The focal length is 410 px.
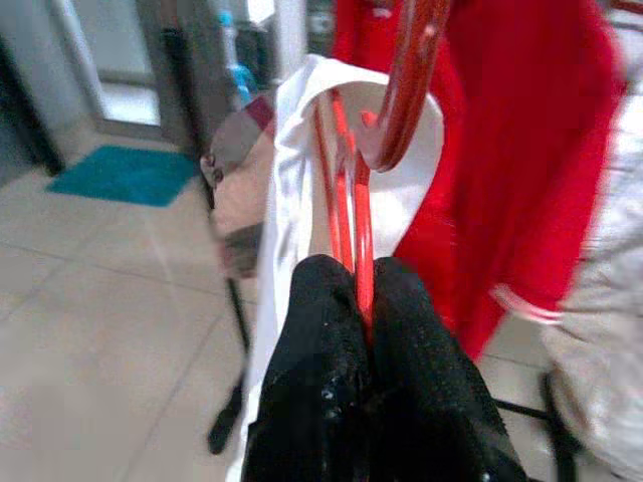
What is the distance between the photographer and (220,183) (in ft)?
1.037

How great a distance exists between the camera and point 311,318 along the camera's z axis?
68 mm

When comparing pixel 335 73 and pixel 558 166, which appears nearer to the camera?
pixel 335 73

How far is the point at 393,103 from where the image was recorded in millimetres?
61

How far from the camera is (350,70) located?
4.99 inches

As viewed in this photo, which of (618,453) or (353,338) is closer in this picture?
(353,338)

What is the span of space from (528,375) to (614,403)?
501 millimetres

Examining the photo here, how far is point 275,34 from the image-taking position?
87.8 cm

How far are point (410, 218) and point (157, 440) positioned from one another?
0.853m

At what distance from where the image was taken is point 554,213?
0.259m

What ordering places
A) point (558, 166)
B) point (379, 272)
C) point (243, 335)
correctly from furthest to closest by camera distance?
point (243, 335)
point (558, 166)
point (379, 272)

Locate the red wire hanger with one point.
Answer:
[347,215]

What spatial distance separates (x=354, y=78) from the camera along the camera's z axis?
124 millimetres

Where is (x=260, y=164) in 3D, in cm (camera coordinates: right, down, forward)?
(-4.2, -5.1, 29.8)

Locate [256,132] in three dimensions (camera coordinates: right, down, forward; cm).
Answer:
(-4.4, -7.3, 29.2)

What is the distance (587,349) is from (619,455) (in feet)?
0.332

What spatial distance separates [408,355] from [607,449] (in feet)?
1.615

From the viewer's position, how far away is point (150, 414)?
0.850m
